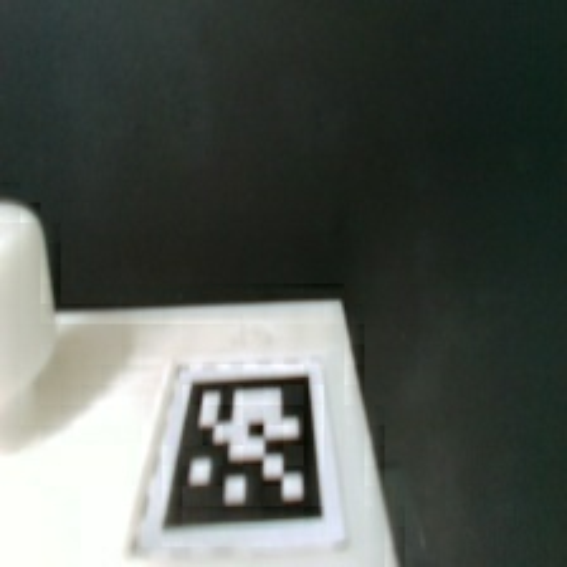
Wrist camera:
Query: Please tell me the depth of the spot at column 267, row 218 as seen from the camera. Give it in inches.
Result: 4.0 in
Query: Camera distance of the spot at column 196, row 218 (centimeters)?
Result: 10.2 cm
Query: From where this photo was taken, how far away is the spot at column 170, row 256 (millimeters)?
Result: 104 mm
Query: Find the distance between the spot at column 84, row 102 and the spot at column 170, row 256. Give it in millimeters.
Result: 29 mm
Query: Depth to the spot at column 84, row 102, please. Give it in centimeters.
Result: 9.8 cm
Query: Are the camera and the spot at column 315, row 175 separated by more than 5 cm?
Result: yes
